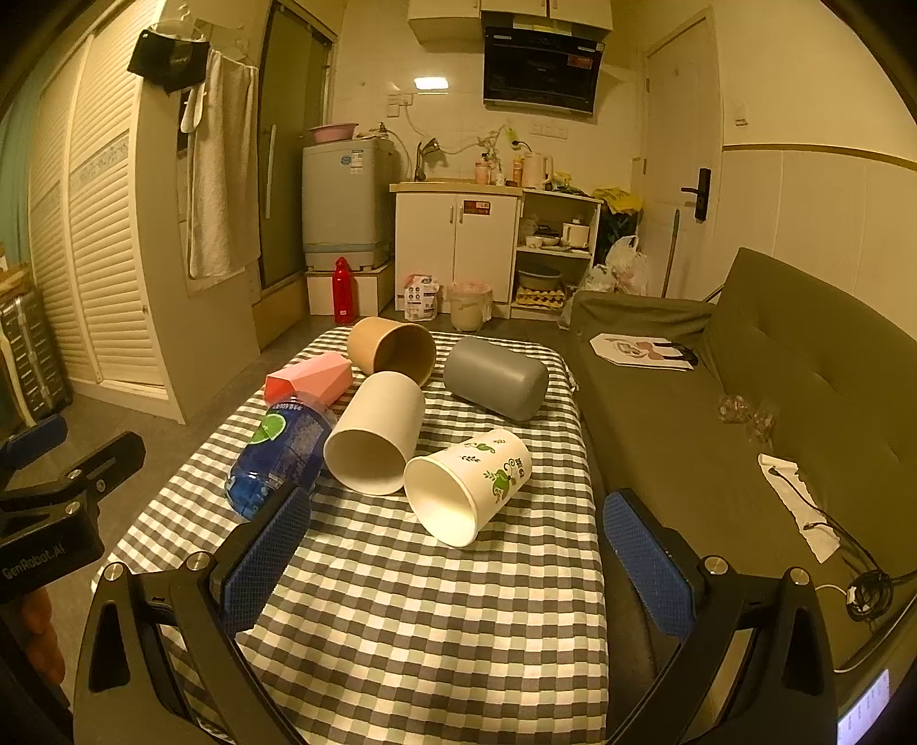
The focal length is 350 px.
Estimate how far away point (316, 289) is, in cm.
201.1
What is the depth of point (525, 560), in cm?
22.9
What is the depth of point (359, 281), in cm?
197.6
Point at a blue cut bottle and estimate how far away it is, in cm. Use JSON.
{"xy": [281, 453], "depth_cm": 23.1}
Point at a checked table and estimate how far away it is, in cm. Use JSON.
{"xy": [436, 619], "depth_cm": 19.0}
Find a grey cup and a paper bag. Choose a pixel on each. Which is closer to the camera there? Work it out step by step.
Grey cup: pixel (496, 376), depth ~ 36.7 cm
Paper bag: pixel (642, 350), depth ~ 105.1 cm
Comparison: 36.7 < 105.1
Closer to the camera: grey cup
